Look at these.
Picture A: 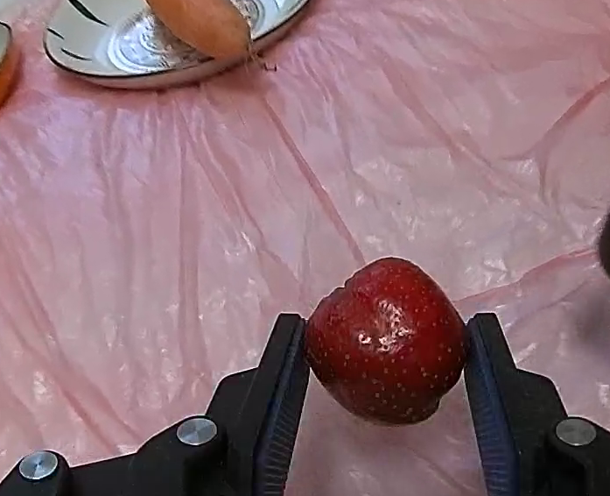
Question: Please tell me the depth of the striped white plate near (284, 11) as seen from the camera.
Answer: That's 302 mm.

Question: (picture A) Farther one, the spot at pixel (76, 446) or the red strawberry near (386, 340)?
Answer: The spot at pixel (76, 446) is farther.

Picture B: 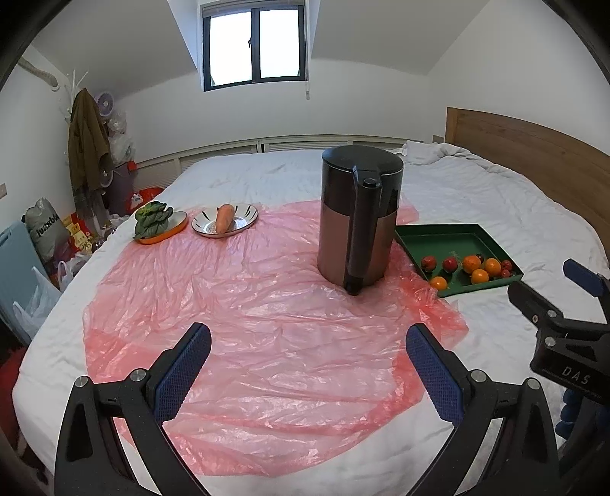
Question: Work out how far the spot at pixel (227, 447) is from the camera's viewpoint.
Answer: Somewhere near 169 mm.

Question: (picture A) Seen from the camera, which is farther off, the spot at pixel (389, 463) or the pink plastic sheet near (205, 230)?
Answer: Probably the pink plastic sheet near (205, 230).

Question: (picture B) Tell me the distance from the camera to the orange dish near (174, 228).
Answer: The camera is 562 mm from the orange dish near (174, 228).

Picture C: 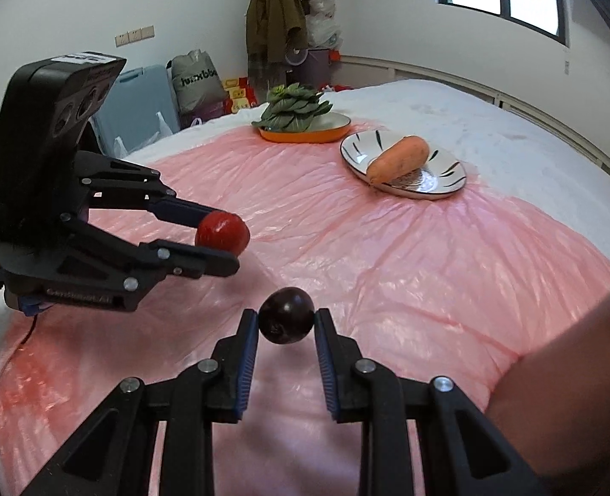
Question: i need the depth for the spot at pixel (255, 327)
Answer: Roughly 106 mm.

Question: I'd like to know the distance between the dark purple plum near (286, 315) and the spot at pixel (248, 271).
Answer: 100 mm

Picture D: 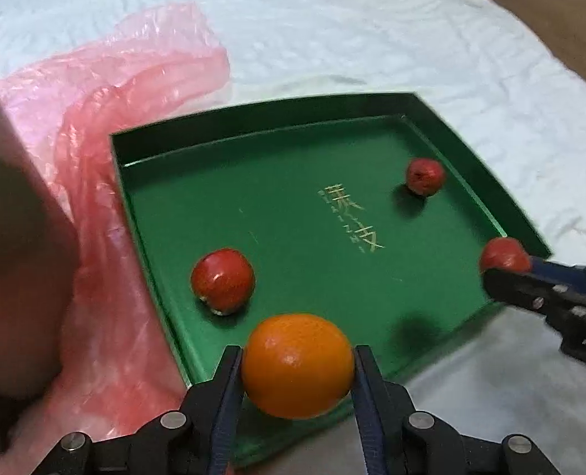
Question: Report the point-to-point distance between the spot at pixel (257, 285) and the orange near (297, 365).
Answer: About 109 mm, straight-line.

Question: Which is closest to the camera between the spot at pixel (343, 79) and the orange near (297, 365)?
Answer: Going with the orange near (297, 365).

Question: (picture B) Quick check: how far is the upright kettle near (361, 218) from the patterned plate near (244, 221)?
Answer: 412 mm

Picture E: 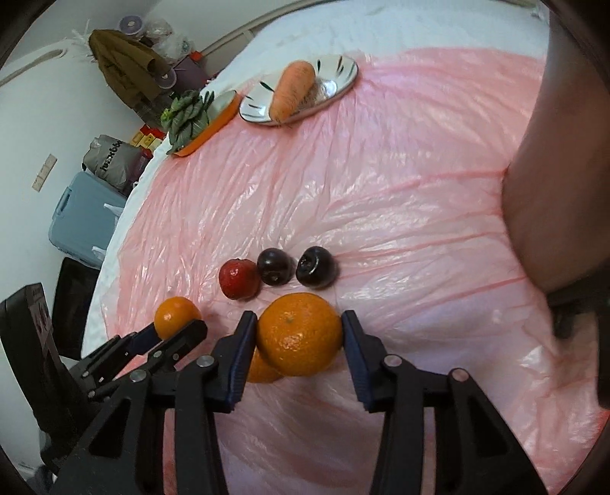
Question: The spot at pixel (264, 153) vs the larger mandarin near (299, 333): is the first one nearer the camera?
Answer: No

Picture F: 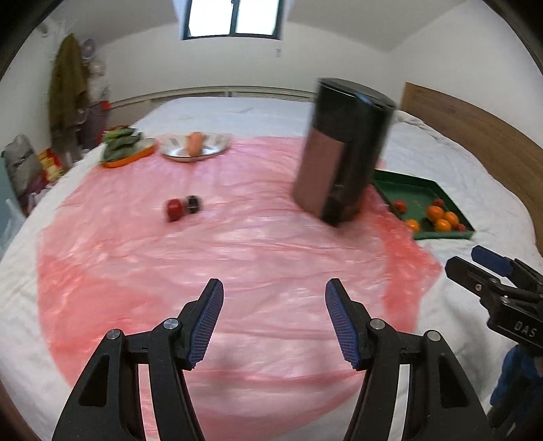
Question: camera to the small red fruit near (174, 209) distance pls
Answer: The small red fruit near (174, 209) sits about 292 mm away.

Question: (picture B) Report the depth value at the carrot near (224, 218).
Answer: That's 570 mm.

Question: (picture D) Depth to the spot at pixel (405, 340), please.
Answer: Its depth is about 196 mm.

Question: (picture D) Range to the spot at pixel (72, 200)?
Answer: Roughly 182 mm.

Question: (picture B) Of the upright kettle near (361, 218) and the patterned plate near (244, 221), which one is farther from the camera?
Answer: I think the patterned plate.

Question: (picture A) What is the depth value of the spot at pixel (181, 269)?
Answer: The camera is 194 mm from the spot at pixel (181, 269).

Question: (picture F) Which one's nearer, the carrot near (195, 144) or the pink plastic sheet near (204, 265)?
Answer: The pink plastic sheet, by the look of it.

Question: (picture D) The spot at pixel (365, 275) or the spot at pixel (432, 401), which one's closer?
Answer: The spot at pixel (432, 401) is nearer.

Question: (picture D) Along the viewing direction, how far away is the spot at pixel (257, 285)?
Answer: It's roughly 198 mm from the lens.

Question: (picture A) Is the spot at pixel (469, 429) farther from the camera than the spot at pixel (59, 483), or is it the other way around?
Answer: The spot at pixel (469, 429) is the more distant one.

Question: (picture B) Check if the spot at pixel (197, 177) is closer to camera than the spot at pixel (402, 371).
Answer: No

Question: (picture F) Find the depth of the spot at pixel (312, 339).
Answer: The depth is 169 mm.

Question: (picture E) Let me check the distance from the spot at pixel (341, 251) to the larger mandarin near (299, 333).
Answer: It's about 78 mm.

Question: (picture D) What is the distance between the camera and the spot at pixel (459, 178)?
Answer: Roughly 308 mm from the viewpoint.

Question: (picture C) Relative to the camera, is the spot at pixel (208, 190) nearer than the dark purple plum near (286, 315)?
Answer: No

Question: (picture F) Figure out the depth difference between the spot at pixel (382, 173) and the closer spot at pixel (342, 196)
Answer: 206 mm farther.

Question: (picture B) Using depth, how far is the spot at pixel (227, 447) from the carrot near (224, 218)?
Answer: Just about 513 mm.

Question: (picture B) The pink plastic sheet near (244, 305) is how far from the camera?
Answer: That's 356 mm.

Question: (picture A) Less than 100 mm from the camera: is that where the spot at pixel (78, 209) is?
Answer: No

